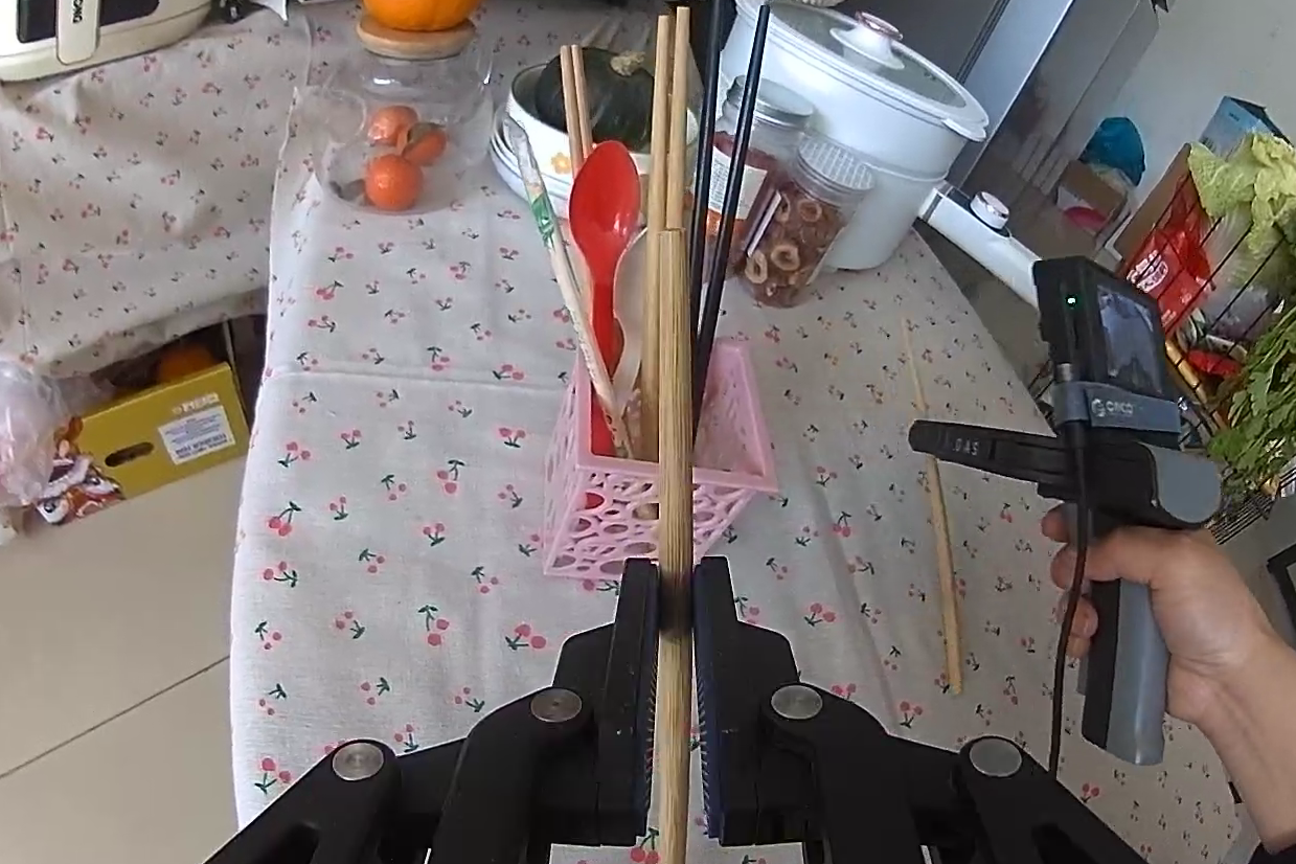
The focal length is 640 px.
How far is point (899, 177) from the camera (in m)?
0.45
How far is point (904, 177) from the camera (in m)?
0.46
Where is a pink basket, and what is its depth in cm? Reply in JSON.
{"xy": [600, 503], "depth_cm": 24.5}
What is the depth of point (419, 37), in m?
0.34
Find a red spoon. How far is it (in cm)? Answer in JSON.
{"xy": [606, 187], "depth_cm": 22.4}
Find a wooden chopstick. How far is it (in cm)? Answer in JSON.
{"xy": [937, 499], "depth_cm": 40.7}
